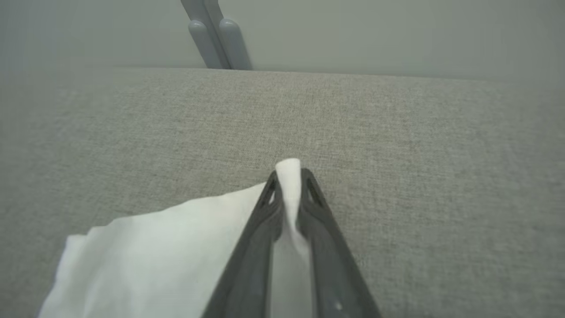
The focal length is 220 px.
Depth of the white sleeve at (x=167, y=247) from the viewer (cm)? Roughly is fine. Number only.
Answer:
10
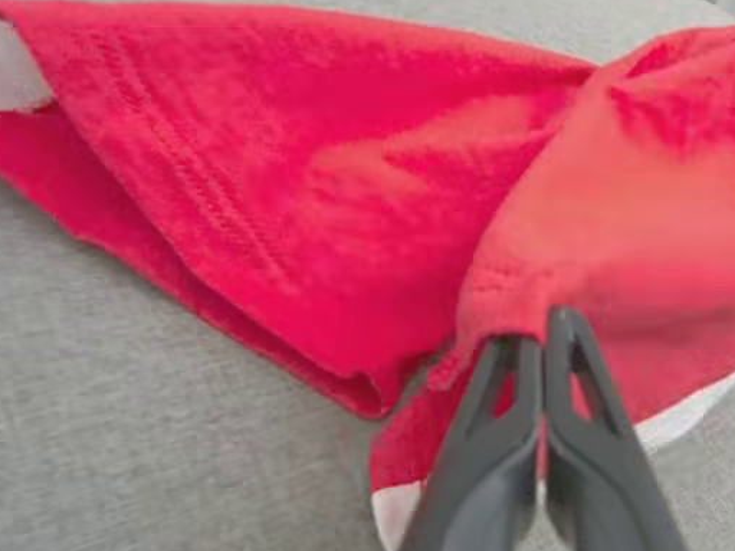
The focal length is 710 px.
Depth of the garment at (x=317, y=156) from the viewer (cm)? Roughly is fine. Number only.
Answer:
20
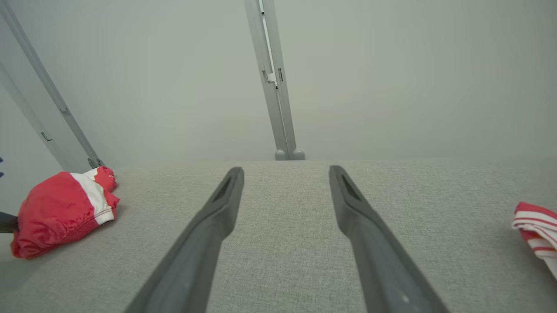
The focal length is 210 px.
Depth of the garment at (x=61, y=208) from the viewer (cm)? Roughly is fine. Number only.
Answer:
31
